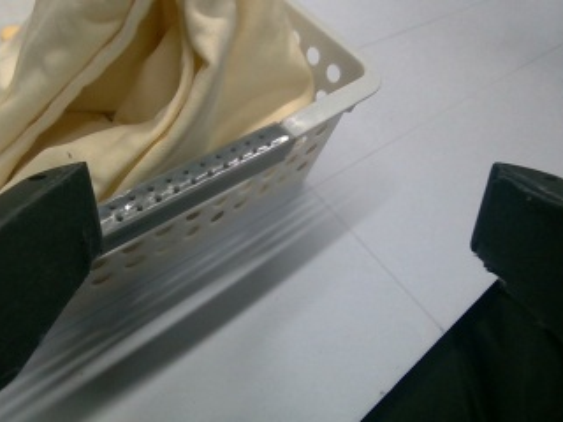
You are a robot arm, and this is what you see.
Query: Need to know the nearer one: the spot at pixel 0,236 or the spot at pixel 106,364.
Result: spot at pixel 0,236
Query: Need to know the nearer one: the spot at pixel 50,150 or the spot at pixel 62,201.
Result: spot at pixel 62,201
Query: Need to know the nearer one: the spot at pixel 122,106 or the spot at pixel 21,102.
Result: spot at pixel 21,102
